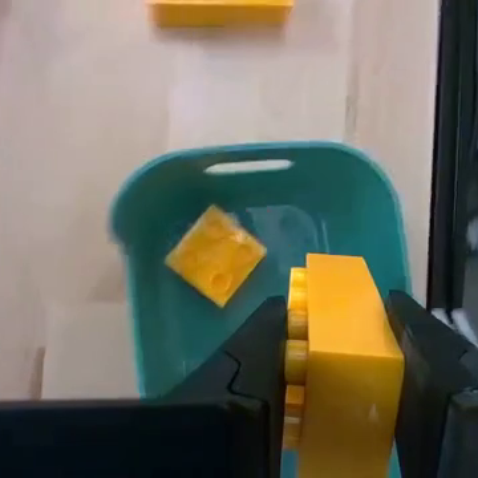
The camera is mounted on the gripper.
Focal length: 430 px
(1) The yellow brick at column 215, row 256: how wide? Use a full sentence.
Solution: To fit around the yellow brick at column 215, row 256, the fingers should spread 0.031 metres.
